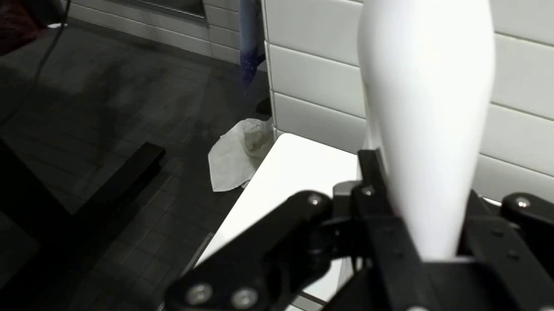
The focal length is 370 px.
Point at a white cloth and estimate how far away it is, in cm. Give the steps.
Position in the image: (241, 148)
Endpoints: (213, 191), (258, 120)
Size in the image = √((258 - 213)² + (191 - 120)²) = 84 px
Physical size ≈ 23.6 cm
Distance = focal length · physical size / size in the image = 370 · 23.6 / 84 = 104.0 cm
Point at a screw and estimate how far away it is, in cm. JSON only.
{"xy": [198, 294], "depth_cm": 8.1}
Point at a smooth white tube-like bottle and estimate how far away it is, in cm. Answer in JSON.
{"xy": [425, 26], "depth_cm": 10.2}
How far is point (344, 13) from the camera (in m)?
0.367
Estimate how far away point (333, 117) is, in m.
0.477
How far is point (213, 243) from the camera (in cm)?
37.9
